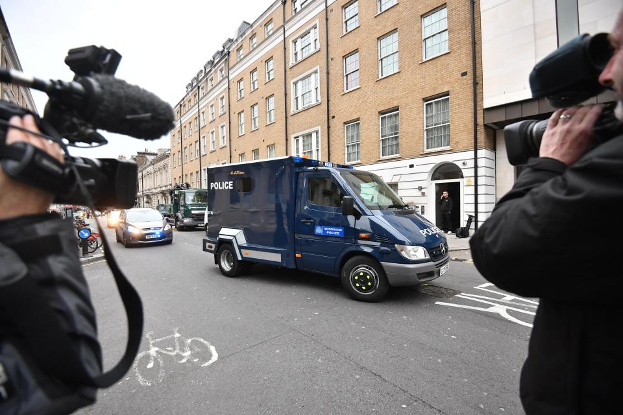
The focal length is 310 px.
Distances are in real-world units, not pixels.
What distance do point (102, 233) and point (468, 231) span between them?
1336 cm

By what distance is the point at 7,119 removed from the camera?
983 mm

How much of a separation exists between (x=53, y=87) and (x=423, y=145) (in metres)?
14.3

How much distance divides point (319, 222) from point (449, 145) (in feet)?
32.4

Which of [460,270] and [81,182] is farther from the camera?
[460,270]

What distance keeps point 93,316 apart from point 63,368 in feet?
0.53

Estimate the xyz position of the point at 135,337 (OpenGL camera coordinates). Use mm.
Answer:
(-650, -480, -1138)

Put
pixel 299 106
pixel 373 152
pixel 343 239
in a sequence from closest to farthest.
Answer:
pixel 343 239, pixel 373 152, pixel 299 106

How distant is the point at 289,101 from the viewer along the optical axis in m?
21.5

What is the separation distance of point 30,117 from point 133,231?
12498 millimetres

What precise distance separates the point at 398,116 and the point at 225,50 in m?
22.6

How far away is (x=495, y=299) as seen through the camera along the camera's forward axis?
4973mm

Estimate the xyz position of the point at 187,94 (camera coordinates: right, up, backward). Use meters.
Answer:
(-16.09, 14.73, -40.09)

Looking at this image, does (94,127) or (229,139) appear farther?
(229,139)

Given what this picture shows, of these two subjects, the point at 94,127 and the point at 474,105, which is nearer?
the point at 94,127

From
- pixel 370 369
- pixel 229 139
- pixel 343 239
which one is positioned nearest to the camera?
pixel 370 369

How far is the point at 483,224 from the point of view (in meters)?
1.09

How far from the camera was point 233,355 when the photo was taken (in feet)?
10.6

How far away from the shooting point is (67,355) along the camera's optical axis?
0.84 meters

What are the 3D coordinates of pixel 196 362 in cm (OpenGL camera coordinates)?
(-115, -156, -310)

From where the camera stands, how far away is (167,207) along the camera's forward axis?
82.0ft

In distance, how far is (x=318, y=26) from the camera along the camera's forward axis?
61.5 ft

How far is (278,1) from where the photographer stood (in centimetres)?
2172
